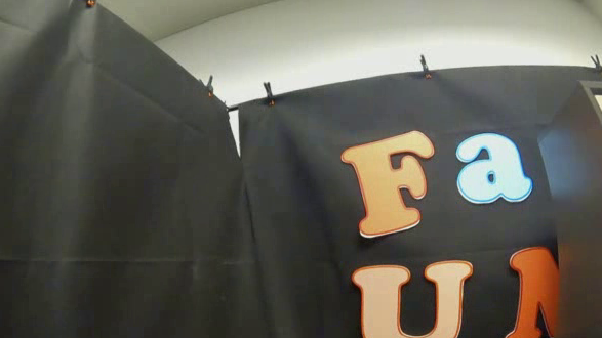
Depth estimate for the spot at 153,57, please. I need it in meters.

It's 0.701 metres away.

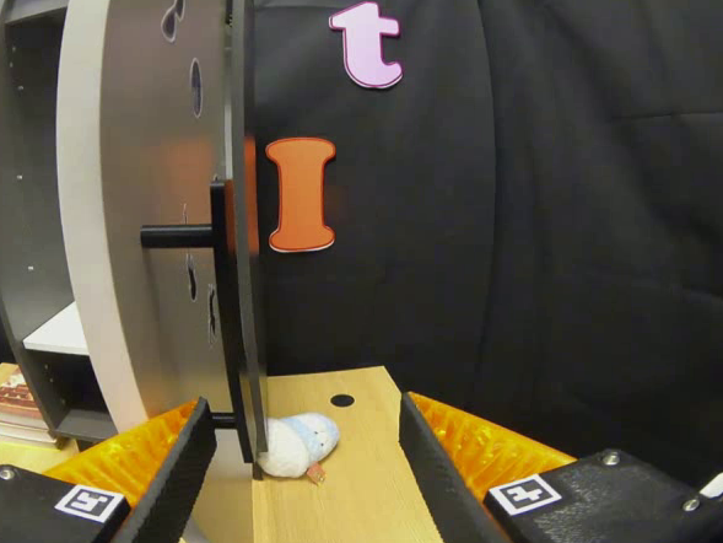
Depth estimate for the spot at 544,462, please. I need it in meters.

It's 0.092 metres away.

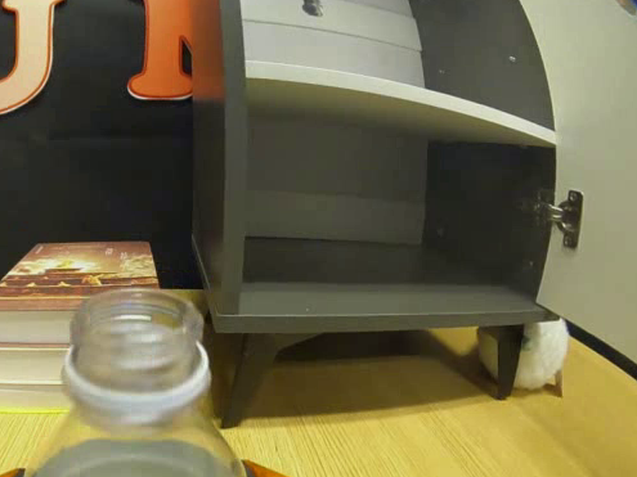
Depth estimate for the spot at 296,406, please. I need it in meters.

It's 0.385 metres away.

